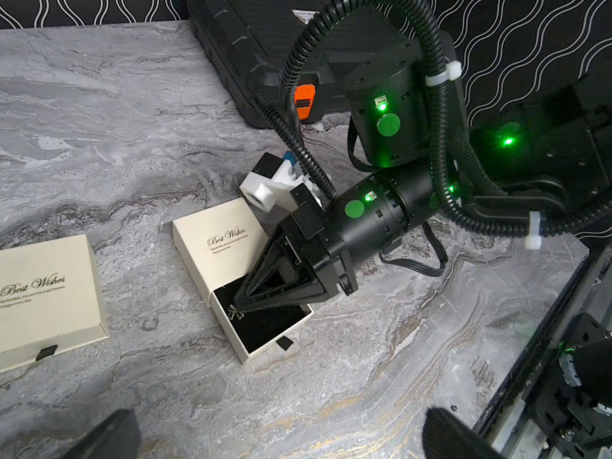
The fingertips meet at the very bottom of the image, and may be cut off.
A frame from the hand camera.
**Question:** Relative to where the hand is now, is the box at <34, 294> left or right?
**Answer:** Left.

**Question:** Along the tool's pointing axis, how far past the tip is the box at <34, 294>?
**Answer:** 12.8 centimeters.

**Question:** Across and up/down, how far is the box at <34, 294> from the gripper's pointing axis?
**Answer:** Left: 18.6 centimeters, then down: 3.9 centimeters.

